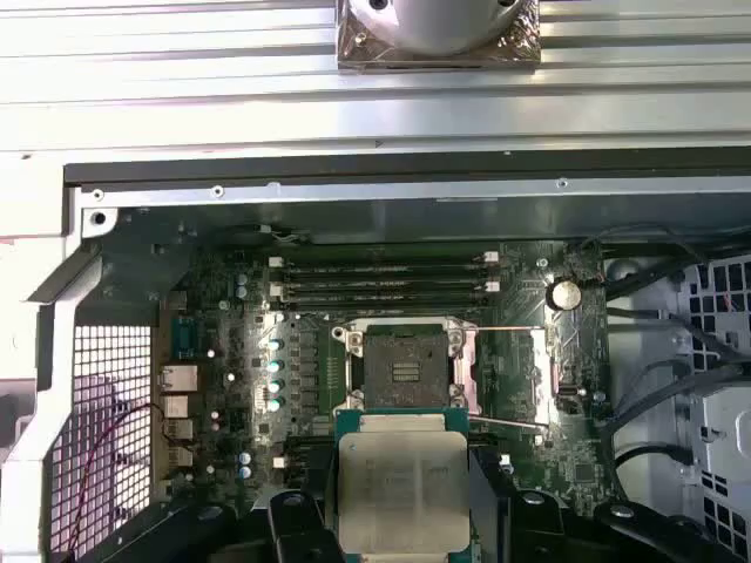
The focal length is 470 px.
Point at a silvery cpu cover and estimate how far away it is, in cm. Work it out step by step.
Pixel: (384, 34)
Opposite edges: (338, 35), (539, 35)
Apparent size = 539 − 338 = 201 px
Physical size ≈ 15.6 cm
Distance from the camera = focal length × physical size / apparent size = 470 × 15.6 / 201 = 36.5 cm
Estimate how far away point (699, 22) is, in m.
0.359
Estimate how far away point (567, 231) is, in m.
0.312
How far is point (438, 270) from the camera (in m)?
0.330
